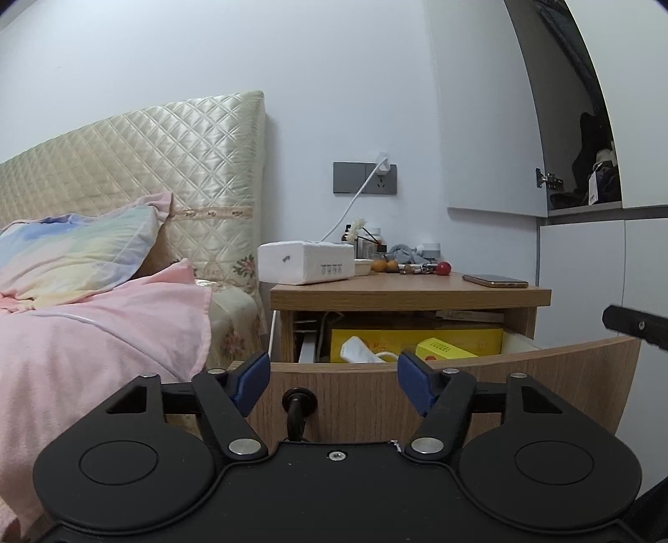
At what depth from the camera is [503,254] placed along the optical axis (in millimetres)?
819

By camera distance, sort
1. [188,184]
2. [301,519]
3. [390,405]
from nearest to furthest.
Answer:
[301,519], [390,405], [188,184]

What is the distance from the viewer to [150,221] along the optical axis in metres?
0.574

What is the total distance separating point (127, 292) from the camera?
33.8 centimetres

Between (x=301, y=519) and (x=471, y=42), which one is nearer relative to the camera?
(x=301, y=519)

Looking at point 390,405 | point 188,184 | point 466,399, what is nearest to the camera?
point 466,399

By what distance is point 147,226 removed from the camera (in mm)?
556

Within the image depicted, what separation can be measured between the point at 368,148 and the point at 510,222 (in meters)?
0.465

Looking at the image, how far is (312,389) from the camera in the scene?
188mm

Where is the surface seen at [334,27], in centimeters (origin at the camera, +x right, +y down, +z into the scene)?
(-1.6, -78.3, 73.2)

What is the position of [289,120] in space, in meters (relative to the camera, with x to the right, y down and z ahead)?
(-0.138, -0.433, 0.762)

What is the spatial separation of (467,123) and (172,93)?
886 mm

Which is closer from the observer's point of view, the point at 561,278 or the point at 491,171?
the point at 561,278

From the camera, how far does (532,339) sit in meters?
0.399

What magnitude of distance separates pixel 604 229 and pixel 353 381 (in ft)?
2.363

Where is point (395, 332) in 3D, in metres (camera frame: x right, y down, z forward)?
(0.073, 0.069, 0.403)

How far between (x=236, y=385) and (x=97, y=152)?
0.907m

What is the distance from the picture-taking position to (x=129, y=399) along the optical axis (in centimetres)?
7.6

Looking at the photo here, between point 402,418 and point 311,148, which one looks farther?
point 311,148

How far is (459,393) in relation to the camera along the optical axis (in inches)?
3.29

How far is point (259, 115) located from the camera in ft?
2.269

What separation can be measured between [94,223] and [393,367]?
0.689m

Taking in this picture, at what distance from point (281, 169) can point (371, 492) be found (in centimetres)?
81.5
